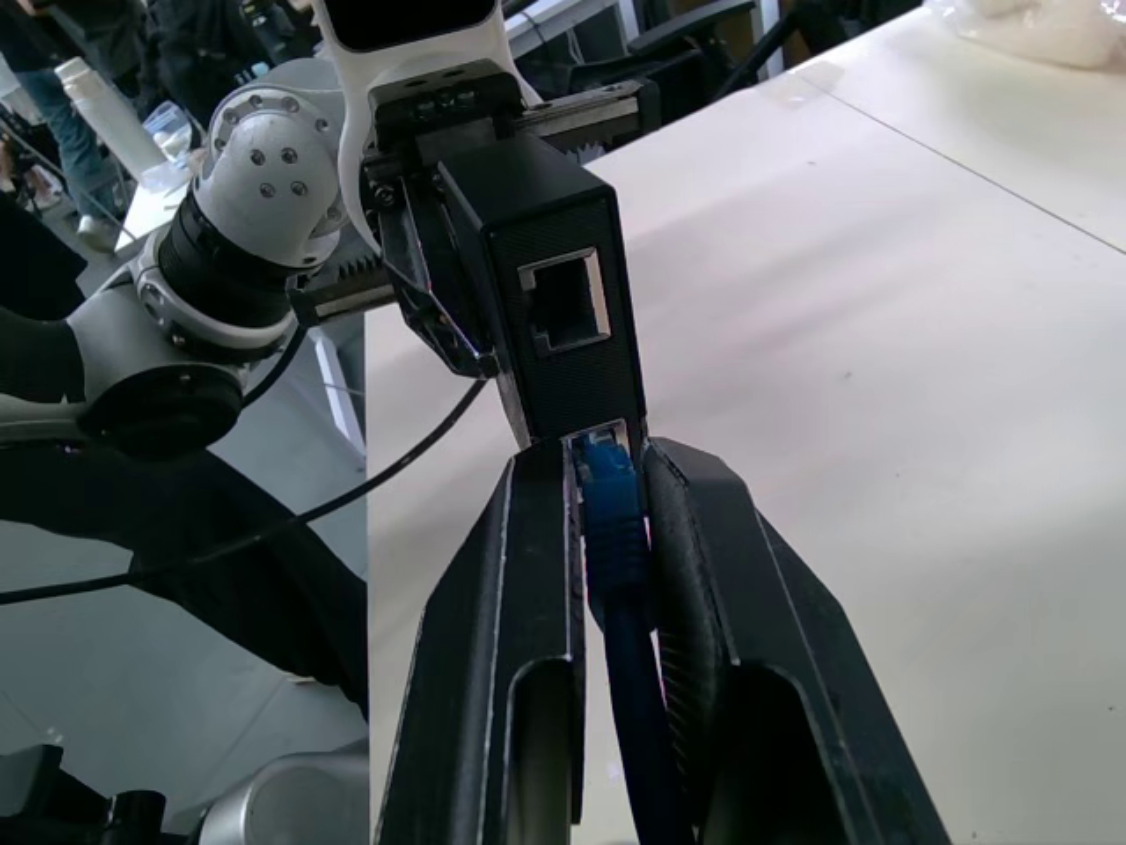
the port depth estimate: 11.2cm
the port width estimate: 1.2cm
